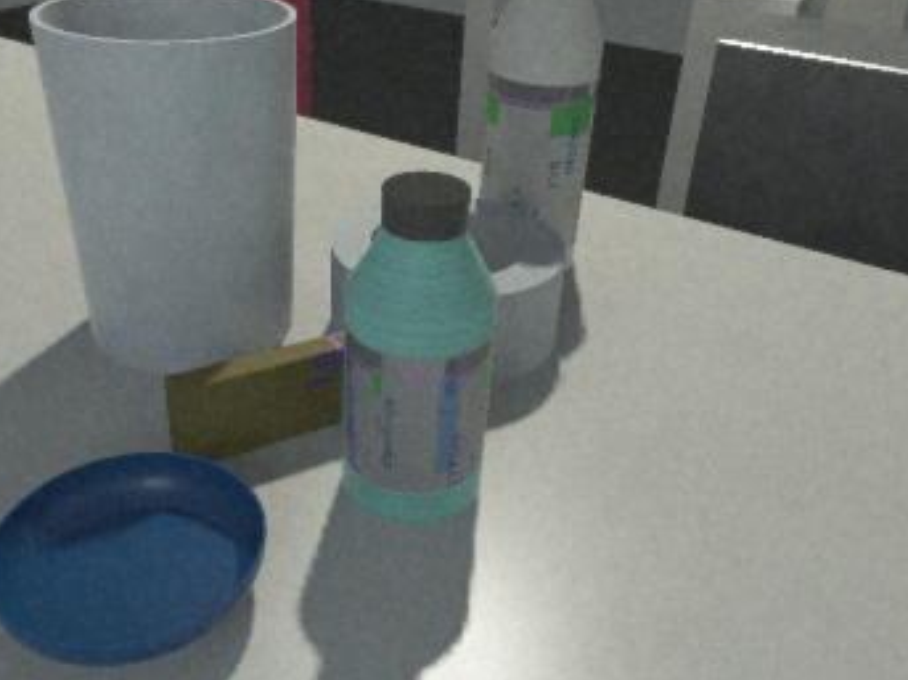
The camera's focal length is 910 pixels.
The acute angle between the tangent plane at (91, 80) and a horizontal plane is 88 deg.
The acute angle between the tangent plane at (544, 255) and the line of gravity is 90 deg.
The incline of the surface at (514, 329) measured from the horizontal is 90 deg.
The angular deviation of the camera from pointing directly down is 58 deg.
